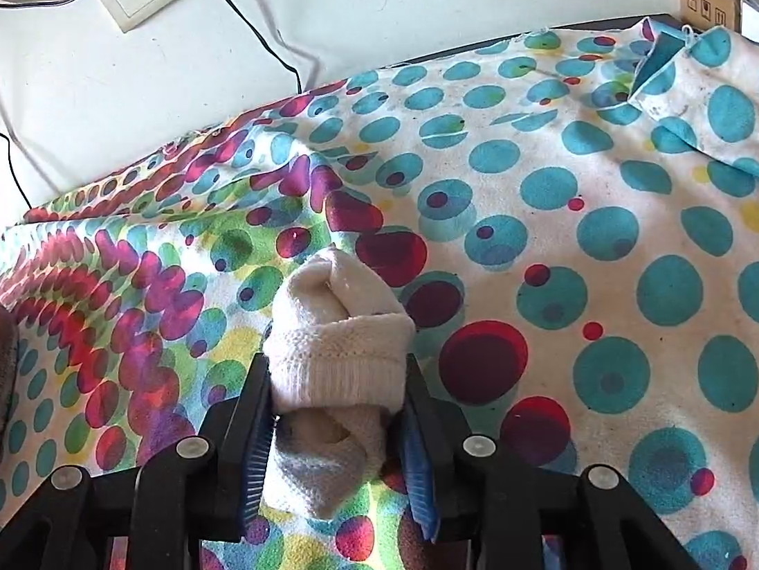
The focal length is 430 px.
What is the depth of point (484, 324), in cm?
13.2
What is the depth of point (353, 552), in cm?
10.2
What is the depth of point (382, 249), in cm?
17.3
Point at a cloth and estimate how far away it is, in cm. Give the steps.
Position in the image: (341, 332)
Opposite edges: (271, 374), (403, 396)
Size in pixels = √((403 - 271)² + (396 - 374)²) = 134 px
Physical size ≈ 3.3 cm
Distance = focal length · physical size / size in pixels = 430 · 3.3 / 134 = 10.6 cm
